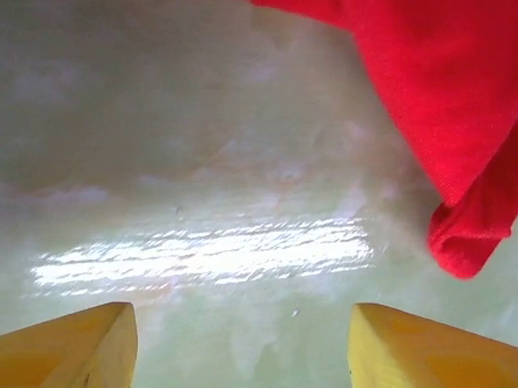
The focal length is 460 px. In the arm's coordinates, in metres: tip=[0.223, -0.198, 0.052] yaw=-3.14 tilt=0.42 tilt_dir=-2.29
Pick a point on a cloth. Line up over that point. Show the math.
Cloth: at (500, 70)
Spot straight below the gripper: (202, 231)
Error right in the image ≈ 0.070 m
Error up in the image ≈ 0.048 m
Image right, in the arm's axes = (cos(yaw), sin(yaw)) = (cos(-3.14), sin(-3.14)) = (-1.000, -0.002)
Image up, in the arm's axes = (-sin(yaw), cos(yaw)) = (0.002, -1.000)
Move = error right · image right + error up · image up = 0.070 · (-1.000, -0.002) + 0.048 · (0.002, -1.000) = (-0.070, -0.048) m
Target = tip + move = (0.223, -0.198) + (-0.070, -0.048) = (0.153, -0.246) m
Distance to move = √((-0.070)² + (-0.048)²) = 0.085 m
Lined up already (within 0.02 m)? 0.085 ≥ 0.02, so no
